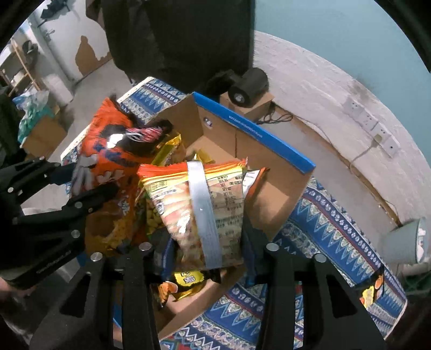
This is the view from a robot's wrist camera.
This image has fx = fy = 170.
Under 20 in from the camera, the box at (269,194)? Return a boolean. true
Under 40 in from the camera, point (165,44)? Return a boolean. true
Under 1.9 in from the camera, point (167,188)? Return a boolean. false
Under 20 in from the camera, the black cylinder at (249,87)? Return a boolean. false
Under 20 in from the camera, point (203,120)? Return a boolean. true
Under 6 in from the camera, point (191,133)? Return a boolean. false
